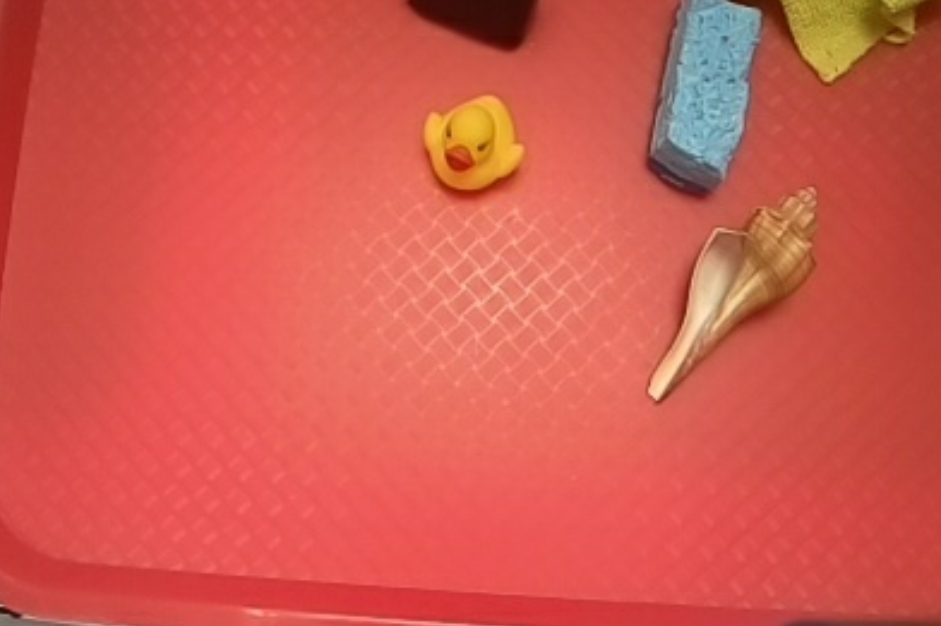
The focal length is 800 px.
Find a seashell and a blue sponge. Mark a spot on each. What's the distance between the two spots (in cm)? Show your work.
Seashell: pixel (745, 286), depth ≈ 26.8 cm
Blue sponge: pixel (704, 82), depth ≈ 27.3 cm
Gap in the image plane ≈ 7.4 cm
Depth gap = 27.3 - 26.8 = 0.5 cm
Straight-line distance = √(gap in the image plane² + depth gap²) = √(7.4² + 0.5²) = 7.4 cm
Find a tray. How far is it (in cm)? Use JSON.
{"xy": [289, 377], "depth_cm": 29.1}
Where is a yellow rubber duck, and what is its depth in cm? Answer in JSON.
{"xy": [474, 142], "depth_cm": 27.3}
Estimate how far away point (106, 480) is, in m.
0.29
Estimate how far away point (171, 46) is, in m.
0.31
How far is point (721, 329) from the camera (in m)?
0.27
